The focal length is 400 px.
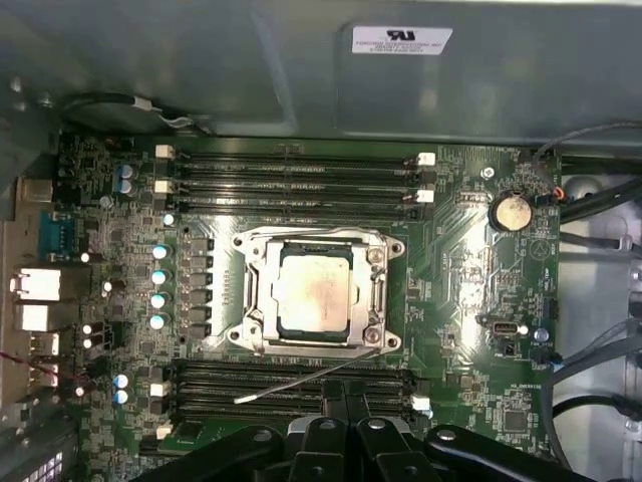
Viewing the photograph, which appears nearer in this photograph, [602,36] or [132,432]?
[602,36]

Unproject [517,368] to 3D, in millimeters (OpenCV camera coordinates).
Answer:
(117, 72, 232)

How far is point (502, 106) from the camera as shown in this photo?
0.588ft

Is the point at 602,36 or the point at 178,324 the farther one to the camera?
the point at 178,324

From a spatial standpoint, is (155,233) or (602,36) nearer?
(602,36)

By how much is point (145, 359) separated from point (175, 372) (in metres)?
0.026

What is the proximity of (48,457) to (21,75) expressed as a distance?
0.196 m

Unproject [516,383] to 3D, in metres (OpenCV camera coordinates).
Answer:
(0.116, 0.081, 0.232)

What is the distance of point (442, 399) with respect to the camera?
0.765 feet

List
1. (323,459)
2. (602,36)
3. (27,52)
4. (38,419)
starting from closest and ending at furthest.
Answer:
1. (323,459)
2. (602,36)
3. (27,52)
4. (38,419)

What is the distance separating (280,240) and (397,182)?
0.076 metres

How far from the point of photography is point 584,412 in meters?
0.241

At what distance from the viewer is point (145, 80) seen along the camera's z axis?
0.565 feet

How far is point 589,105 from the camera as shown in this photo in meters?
0.173

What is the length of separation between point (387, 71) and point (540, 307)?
0.550 ft

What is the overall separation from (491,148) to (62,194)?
248mm

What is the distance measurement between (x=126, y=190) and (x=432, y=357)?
0.668ft

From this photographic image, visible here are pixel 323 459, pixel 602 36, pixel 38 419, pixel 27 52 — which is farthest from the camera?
pixel 38 419

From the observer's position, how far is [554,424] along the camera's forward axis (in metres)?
0.242

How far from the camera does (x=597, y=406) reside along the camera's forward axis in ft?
0.791

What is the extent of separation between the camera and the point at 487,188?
233 mm

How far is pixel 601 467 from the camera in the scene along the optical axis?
243 mm

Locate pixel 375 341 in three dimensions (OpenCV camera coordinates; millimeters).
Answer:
(33, 55, 229)
